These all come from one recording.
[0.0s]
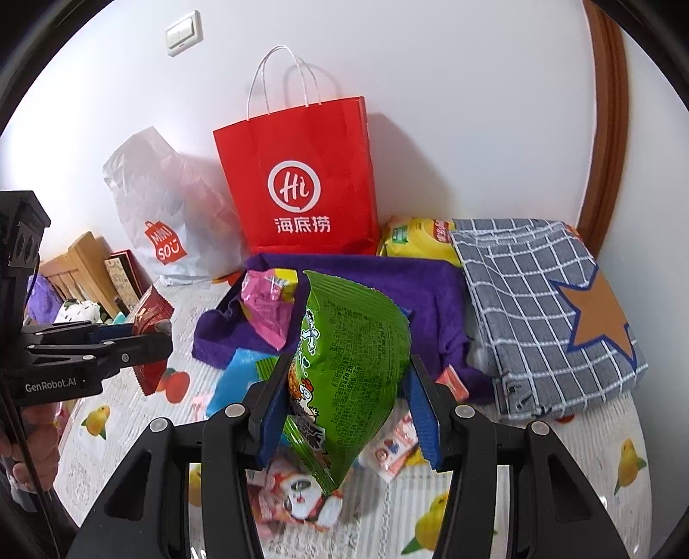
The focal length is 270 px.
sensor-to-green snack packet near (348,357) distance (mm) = 87
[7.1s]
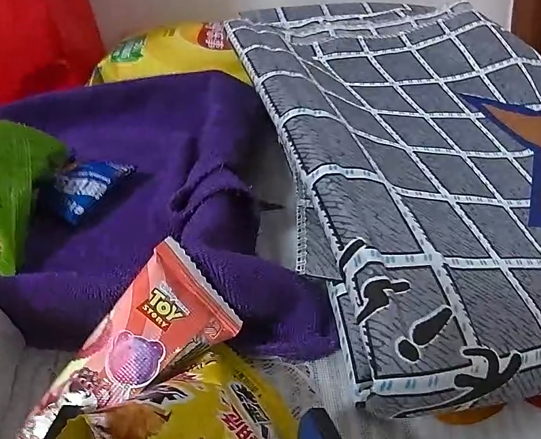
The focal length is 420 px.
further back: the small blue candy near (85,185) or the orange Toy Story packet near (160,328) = small blue candy
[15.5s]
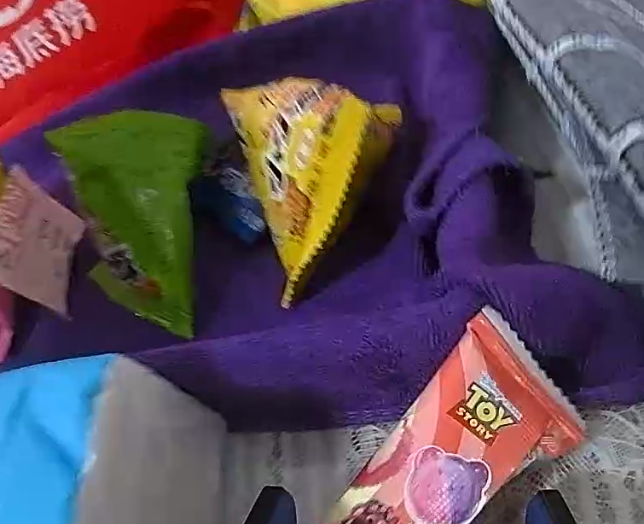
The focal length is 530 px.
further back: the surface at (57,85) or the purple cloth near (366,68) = surface at (57,85)
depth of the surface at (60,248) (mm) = 228
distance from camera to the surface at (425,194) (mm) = 142
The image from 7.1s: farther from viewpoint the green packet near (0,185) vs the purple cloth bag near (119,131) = purple cloth bag
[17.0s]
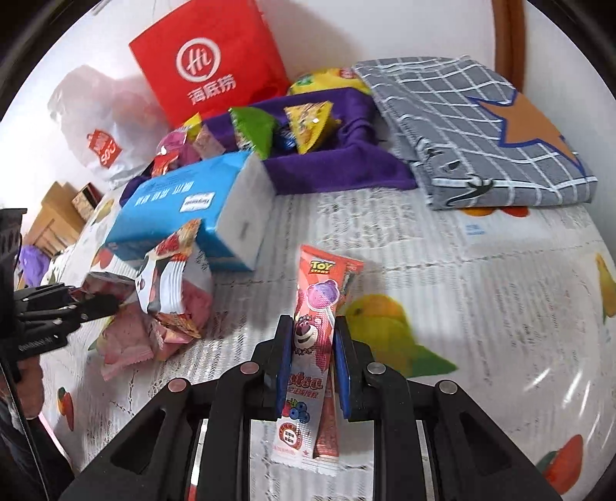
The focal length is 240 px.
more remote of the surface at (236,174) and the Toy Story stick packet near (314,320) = surface at (236,174)
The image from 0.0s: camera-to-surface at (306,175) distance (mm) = 347
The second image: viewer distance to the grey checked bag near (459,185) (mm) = 194
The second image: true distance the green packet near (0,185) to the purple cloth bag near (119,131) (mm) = 117
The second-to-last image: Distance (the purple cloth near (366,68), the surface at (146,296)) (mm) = 146
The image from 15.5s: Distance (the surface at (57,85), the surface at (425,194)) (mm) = 276
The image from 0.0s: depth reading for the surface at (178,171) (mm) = 350
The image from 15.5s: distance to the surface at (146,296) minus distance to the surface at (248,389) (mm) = 51
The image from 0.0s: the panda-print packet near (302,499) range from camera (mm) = 152
